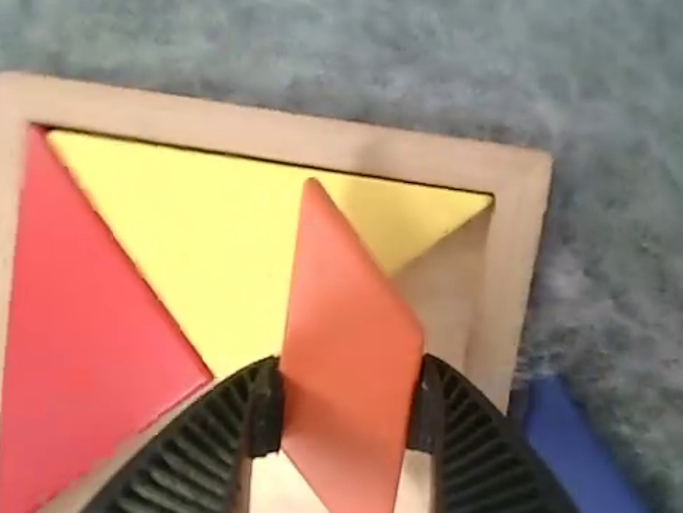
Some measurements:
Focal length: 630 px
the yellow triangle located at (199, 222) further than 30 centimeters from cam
no
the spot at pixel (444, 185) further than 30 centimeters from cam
no
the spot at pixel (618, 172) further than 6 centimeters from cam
yes
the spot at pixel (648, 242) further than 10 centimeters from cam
yes
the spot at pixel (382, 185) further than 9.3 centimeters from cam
yes
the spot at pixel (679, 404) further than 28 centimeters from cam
no
